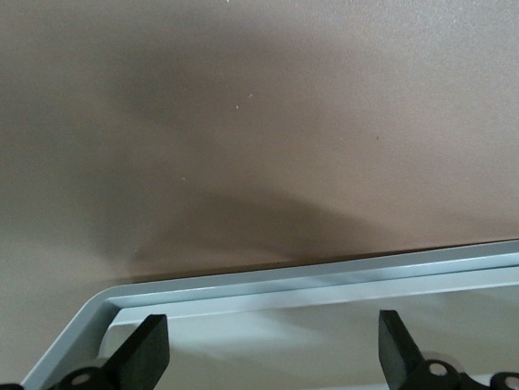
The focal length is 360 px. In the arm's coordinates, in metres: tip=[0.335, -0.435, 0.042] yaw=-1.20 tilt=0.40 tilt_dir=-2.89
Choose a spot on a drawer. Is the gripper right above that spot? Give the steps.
Drawer: at (323, 283)
Going straight down, the gripper lands at: (284, 253)
Error right in the picture ≈ 0.023 m
Error up in the picture ≈ -0.007 m
Picture right, in the arm's axes = (cos(yaw), sin(yaw)) = (cos(-1.20), sin(-1.20)) = (0.362, -0.932)
Picture up, in the arm's axes = (-sin(yaw), cos(yaw)) = (0.932, 0.362)
Move = error right * picture right + error up * picture up = 0.023 * (0.362, -0.932) + (-0.007) * (0.932, 0.362) = (0.002, -0.024) m
Goal = tip + move = (0.335, -0.435) + (0.002, -0.024) = (0.337, -0.459) m
Distance to move = sqrt(0.002^2 + (-0.024)^2) = 0.024 m
Lined up (within 0.02 m)? 0.024 >= 0.02, so no
